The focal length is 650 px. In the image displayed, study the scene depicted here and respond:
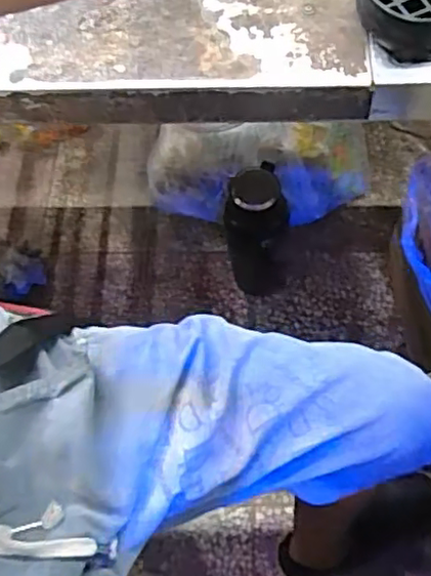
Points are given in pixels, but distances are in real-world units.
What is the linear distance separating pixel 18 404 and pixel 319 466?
0.250 metres

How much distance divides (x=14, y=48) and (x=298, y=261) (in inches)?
29.90

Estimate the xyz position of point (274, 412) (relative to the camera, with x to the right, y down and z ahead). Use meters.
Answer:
(0.050, 0.096, 0.566)

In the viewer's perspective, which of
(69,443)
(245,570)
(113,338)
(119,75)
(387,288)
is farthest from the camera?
(387,288)

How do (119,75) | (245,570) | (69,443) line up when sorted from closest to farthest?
(119,75) → (69,443) → (245,570)

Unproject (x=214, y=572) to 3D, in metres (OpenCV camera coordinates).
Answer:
(0.001, 0.383, 1.024)

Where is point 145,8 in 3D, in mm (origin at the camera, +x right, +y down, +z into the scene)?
(-56, -219, 478)

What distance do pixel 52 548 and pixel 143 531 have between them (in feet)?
0.218

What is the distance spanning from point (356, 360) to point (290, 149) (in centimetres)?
51.1

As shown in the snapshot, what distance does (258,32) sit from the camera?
46.5 cm

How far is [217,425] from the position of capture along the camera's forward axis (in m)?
0.555

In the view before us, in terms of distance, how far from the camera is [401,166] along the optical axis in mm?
1195

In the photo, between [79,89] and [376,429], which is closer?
[79,89]

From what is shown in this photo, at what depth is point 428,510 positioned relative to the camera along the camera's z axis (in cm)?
100.6

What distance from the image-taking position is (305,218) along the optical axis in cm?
111.6

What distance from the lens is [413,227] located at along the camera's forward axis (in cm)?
85.8

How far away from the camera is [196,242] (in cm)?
118.6

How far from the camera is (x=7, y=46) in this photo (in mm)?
480

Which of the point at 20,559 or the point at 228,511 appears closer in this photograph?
the point at 20,559

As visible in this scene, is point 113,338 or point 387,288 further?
point 387,288

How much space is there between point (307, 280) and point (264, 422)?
0.614m

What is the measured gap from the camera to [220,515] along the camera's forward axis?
1.044 m

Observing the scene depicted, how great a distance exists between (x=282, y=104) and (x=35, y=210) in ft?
2.815
